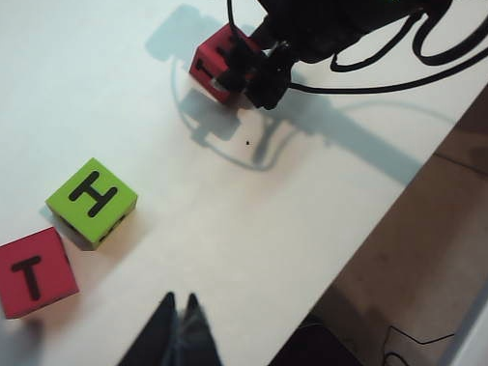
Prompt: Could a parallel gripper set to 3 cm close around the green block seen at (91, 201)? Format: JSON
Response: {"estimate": false}

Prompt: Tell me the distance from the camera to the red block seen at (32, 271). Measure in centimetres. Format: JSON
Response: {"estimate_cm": 32.5}

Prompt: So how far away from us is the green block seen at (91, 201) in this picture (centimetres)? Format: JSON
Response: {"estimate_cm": 35.4}

